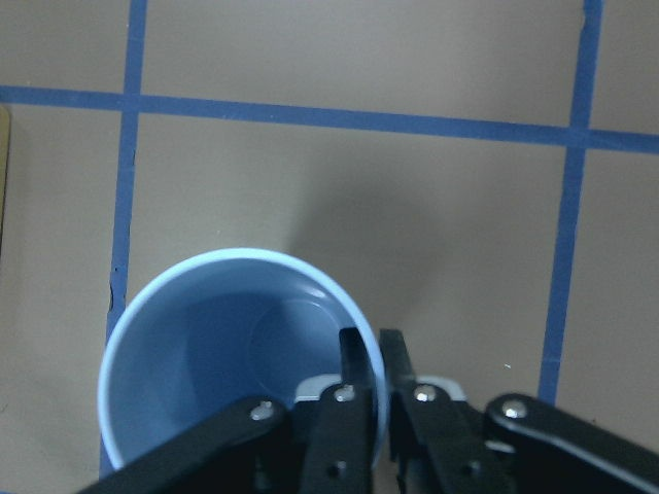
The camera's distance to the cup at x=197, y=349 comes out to 20 centimeters.
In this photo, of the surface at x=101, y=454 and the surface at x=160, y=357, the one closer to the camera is the surface at x=160, y=357.
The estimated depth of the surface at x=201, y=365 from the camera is 21 centimeters.
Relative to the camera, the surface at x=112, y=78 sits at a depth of 26 centimeters.
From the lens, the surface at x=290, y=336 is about 25 centimeters away.
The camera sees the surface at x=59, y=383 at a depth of 27 centimeters.
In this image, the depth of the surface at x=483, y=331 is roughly 25 centimeters.
